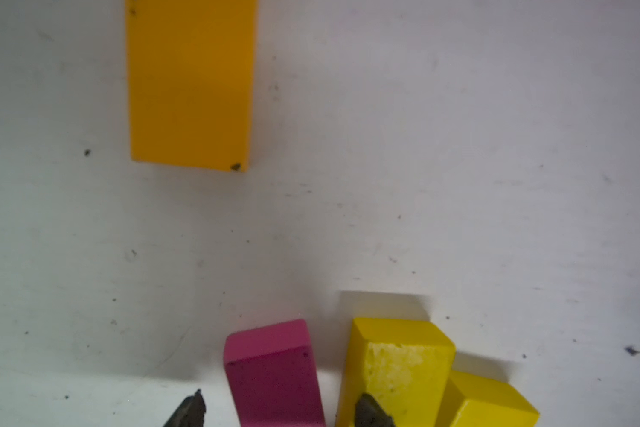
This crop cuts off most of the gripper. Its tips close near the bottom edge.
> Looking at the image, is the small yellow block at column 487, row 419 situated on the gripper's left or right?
I'm going with right.
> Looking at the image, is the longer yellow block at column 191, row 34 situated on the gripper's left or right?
I'm going with left.
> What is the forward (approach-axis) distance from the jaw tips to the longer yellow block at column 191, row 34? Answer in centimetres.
I'd say 1.7 cm.
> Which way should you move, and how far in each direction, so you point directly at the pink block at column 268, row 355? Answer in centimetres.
Move 0.4 cm left and 1.9 cm up to align with the pink block at column 268, row 355.
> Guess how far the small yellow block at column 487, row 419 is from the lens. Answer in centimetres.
That's 10.0 cm.
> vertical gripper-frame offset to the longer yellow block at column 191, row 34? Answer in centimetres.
Shift 9.9 cm up to line up.
